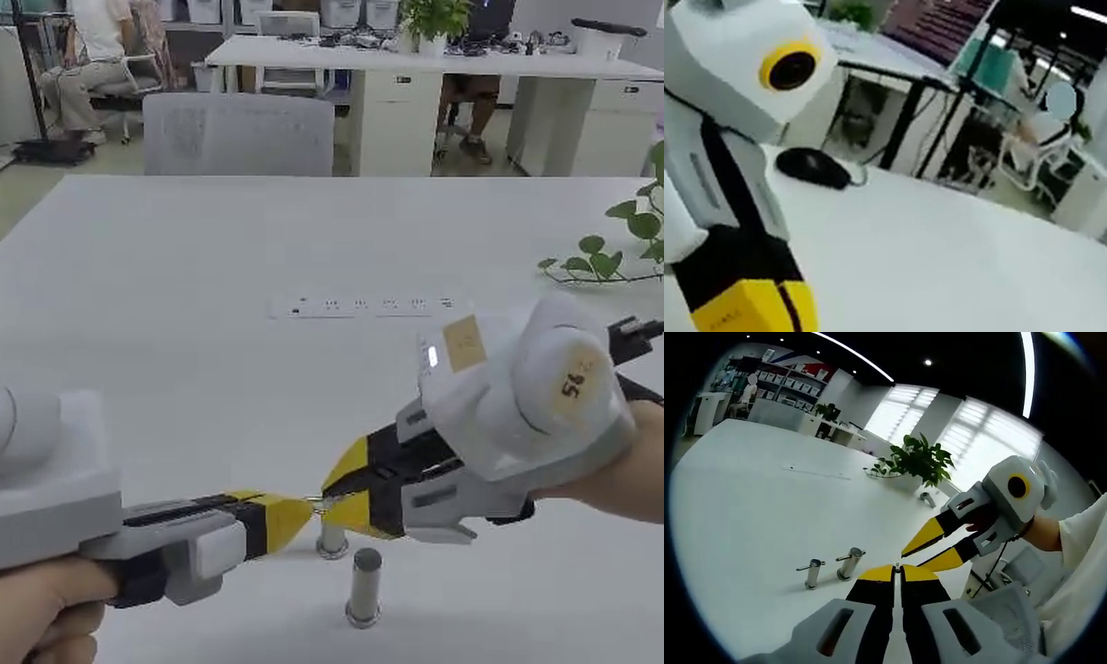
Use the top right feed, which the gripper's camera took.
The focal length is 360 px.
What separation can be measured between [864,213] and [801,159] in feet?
0.377

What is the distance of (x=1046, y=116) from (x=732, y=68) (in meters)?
2.489

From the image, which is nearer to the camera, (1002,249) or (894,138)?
(1002,249)

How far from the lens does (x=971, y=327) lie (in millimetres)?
375

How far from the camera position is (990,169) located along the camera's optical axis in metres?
2.543

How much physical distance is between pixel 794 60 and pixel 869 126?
99.60 inches

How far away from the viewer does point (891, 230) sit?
0.477 m

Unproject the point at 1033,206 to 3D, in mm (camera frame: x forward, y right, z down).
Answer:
(3411, 1485, 315)

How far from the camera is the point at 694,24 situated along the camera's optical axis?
121mm

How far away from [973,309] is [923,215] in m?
0.183

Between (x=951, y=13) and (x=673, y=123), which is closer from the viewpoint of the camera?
(x=673, y=123)

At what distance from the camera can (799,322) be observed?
12.3 cm

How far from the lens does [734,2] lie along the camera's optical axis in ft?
0.412

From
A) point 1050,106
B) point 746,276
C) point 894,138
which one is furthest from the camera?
point 1050,106

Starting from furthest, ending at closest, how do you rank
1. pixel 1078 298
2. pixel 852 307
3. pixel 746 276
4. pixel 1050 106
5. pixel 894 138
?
pixel 1050 106, pixel 894 138, pixel 1078 298, pixel 852 307, pixel 746 276

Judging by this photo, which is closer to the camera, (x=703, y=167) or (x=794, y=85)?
(x=703, y=167)

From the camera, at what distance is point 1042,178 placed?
3691 mm

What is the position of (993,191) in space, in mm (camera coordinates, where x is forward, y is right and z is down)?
(3143, 969, 181)

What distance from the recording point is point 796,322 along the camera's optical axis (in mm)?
123

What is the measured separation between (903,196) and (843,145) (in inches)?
80.88

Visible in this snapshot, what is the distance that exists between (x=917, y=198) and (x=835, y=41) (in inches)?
13.47

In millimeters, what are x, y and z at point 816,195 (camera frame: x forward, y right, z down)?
(478, -92, 39)

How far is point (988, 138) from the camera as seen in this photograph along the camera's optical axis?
2.507 metres
